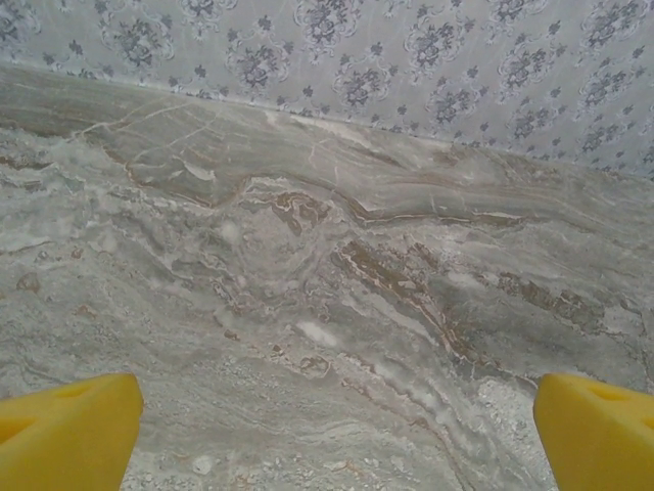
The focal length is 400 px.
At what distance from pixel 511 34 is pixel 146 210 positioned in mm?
400

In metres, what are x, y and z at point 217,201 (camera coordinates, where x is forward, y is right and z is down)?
(0.350, -0.100, -0.039)

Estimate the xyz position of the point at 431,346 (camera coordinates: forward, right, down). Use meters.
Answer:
(0.327, 0.081, 0.082)

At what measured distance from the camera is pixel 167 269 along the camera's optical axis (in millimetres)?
301

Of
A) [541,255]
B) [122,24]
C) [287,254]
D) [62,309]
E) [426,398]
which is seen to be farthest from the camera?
[541,255]

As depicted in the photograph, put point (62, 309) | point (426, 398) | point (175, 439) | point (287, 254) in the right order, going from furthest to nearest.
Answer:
point (287, 254) → point (426, 398) → point (62, 309) → point (175, 439)

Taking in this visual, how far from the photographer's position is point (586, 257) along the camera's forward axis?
1.462 feet

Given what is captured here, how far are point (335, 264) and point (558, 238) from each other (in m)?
0.276

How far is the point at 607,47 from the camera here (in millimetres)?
438

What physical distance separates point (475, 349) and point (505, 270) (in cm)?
10.2

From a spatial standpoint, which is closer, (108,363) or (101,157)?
(108,363)

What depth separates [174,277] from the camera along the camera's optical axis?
29.9 cm

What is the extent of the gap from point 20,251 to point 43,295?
40 mm

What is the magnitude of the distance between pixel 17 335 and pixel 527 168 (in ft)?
1.792

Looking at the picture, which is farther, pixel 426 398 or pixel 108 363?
pixel 426 398

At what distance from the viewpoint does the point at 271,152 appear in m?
0.401

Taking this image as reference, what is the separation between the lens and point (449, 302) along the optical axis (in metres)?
0.357

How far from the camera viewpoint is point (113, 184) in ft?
1.082

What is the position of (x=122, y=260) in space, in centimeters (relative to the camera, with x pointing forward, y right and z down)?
(29.5, -15.5, 1.0)

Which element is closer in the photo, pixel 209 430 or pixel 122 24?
pixel 209 430

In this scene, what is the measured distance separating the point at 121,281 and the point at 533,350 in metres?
0.344

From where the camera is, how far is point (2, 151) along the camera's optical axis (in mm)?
318

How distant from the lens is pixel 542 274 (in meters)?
0.411
